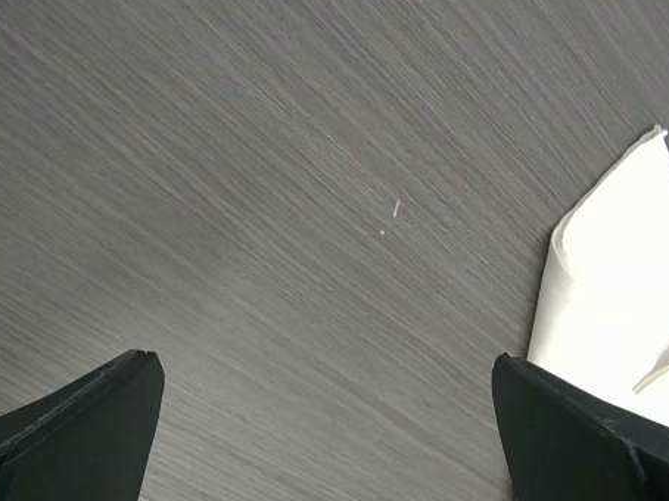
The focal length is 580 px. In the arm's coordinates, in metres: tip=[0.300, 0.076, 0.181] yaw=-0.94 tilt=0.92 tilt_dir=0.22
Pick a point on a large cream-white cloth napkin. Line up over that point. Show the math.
Large cream-white cloth napkin: pixel (637, 321)
Going straight down, the gripper lands at: (176, 309)
Gap right in the image ≈ 0.369 m
Gap up in the image ≈ -0.026 m
Image right, in the arm's axes = (cos(yaw), sin(yaw)) = (cos(-0.94), sin(-0.94)) = (0.590, -0.808)
Image up, in the arm's axes = (-sin(yaw), cos(yaw)) = (0.808, 0.590)
Move = gap right × image right + gap up × image up = 0.369 × (0.590, -0.808) + (-0.026) × (0.808, 0.590) = (0.197, -0.313) m
Goal = tip + move = (0.300, 0.076) + (0.197, -0.313) = (0.497, -0.237) m
Length of the move = √(0.197² + (-0.313)²) = 0.370 m
Already lined up (within 0.02 m)? 0.370 ≥ 0.02, so no
